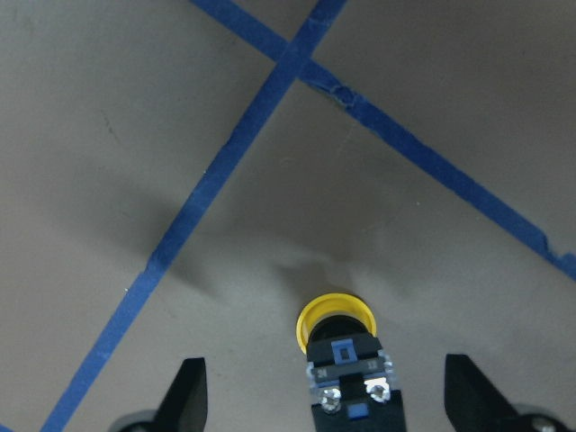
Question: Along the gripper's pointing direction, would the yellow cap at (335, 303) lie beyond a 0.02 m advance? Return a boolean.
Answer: True

